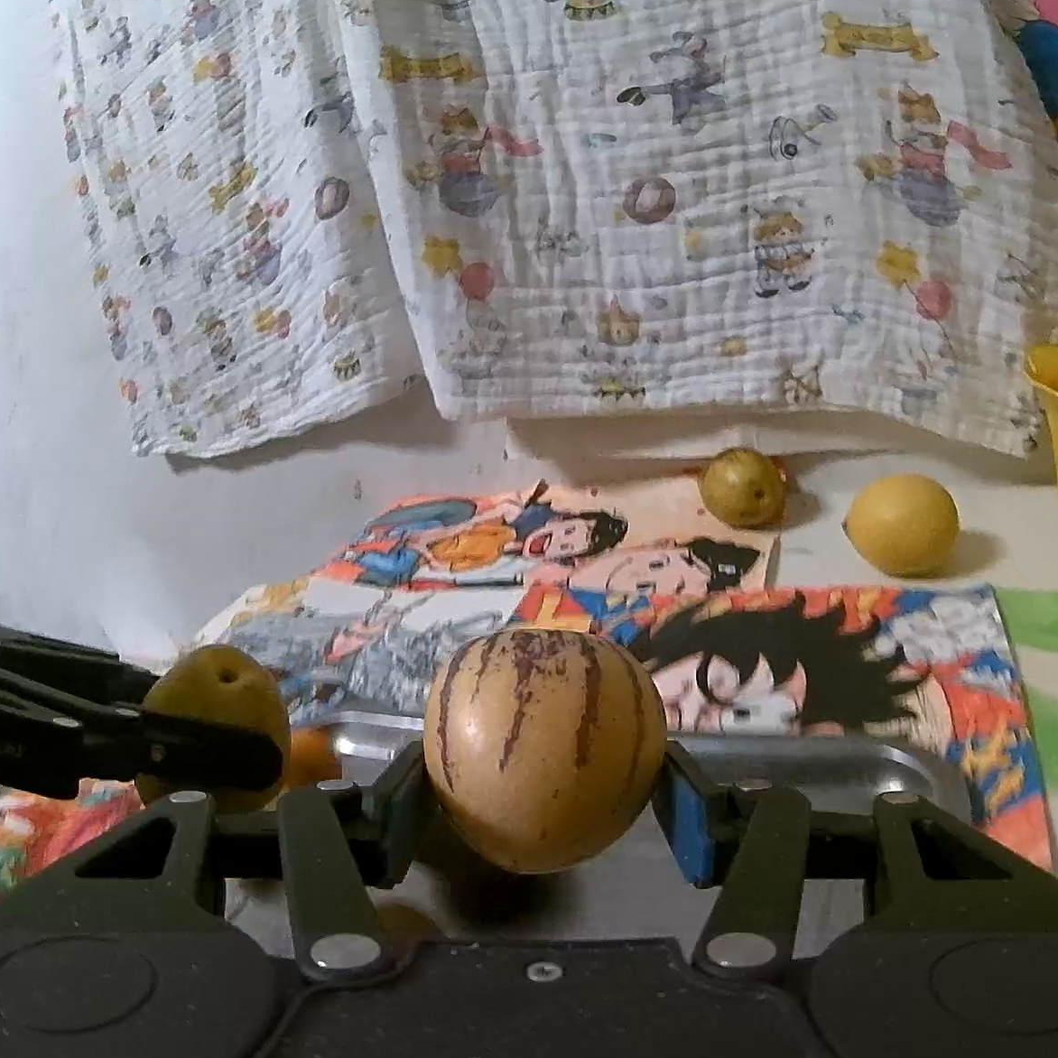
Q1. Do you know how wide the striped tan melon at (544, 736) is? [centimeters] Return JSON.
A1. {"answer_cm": 4.4}

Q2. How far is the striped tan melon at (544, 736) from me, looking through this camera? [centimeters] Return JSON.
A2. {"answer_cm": 11.3}

